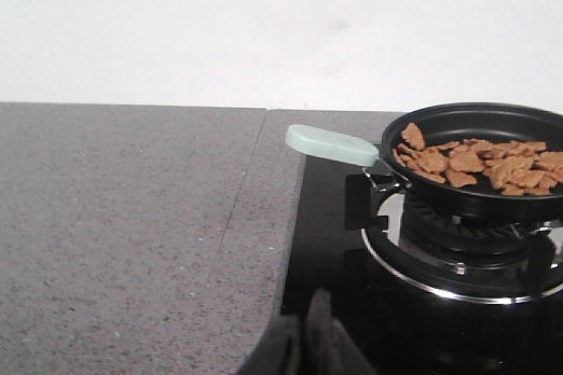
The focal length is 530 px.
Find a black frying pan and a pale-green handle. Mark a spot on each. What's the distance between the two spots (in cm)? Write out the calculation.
Black frying pan: pixel (500, 151), depth ≈ 40.0 cm
Pale-green handle: pixel (331, 146), depth ≈ 33.6 cm
Difference in the image plane ≈ 13.0 cm
Depth difference = 40.0 − 33.6 = 6.4 cm
Straight-line distance = √(difference in the image plane² + depth difference²) = √(13.0² + 6.4²) = 14.5 cm
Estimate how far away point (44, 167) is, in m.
0.56
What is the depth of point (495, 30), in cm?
61.2
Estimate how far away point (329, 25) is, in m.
0.62
